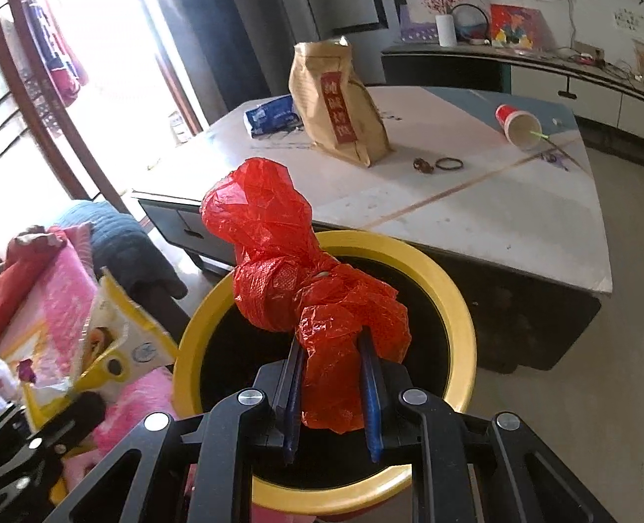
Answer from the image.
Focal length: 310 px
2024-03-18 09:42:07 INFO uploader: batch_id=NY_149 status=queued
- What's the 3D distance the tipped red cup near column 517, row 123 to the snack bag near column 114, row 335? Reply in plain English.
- I get 0.660 m.
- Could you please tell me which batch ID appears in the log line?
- The batch ID is NY_149
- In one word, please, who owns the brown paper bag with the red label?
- Unknown
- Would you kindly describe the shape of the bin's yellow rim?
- Round, like a ring
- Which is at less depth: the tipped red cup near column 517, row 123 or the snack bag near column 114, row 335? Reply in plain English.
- Should be the snack bag.
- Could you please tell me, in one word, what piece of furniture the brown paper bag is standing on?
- Table
